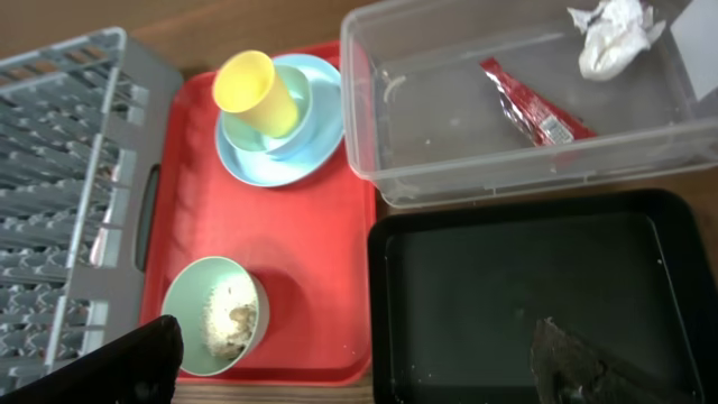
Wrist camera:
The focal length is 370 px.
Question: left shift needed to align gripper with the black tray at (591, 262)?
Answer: no

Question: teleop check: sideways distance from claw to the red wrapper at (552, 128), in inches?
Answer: 7.6 inches right

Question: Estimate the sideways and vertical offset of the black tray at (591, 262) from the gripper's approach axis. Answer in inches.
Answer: 8.4 inches right; 4.6 inches down

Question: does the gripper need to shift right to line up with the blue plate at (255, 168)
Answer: no

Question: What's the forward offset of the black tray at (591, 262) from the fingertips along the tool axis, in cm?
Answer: 20.6 centimetres

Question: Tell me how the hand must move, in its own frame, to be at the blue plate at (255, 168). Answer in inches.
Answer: 5.1 inches left; 3.3 inches down; 14.3 inches forward

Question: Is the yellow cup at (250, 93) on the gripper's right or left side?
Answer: left

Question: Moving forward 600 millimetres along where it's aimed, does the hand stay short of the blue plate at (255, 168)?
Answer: no

